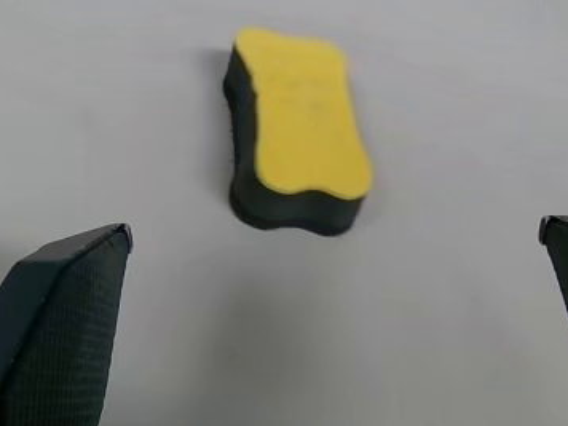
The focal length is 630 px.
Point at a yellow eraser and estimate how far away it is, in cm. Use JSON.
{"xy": [302, 173], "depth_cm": 15.8}
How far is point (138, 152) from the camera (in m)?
0.171
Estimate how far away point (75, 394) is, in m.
0.076
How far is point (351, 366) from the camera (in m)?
0.143
